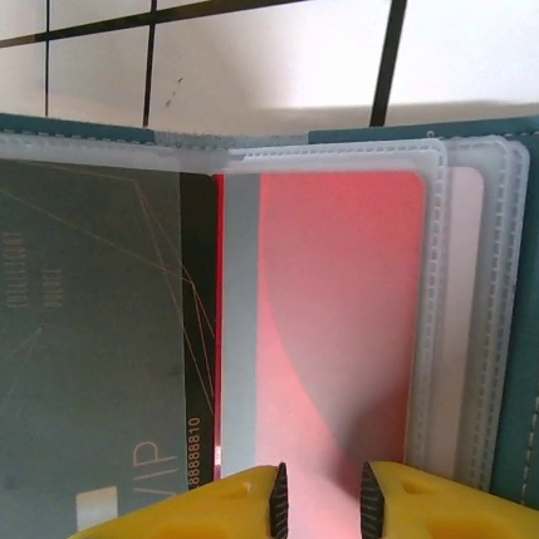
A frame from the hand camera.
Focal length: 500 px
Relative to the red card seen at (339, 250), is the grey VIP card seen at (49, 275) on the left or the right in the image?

Left

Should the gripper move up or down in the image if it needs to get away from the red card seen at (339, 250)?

Down

